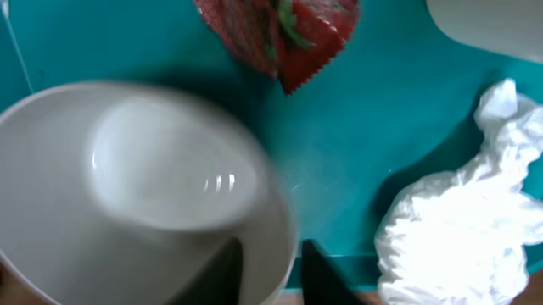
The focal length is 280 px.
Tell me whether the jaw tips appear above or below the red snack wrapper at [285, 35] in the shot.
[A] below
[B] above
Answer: [A]
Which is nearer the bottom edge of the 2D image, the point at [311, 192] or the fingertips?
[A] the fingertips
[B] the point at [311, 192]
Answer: [A]
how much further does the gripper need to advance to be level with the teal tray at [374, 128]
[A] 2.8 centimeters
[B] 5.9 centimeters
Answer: [B]
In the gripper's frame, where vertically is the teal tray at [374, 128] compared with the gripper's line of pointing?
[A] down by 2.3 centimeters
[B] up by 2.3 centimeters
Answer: [B]
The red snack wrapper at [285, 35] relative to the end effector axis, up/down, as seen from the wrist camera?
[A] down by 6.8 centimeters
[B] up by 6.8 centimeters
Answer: [B]
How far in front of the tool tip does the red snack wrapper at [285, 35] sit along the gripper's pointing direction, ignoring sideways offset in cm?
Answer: 1.2 centimeters
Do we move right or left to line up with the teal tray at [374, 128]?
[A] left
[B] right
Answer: [B]
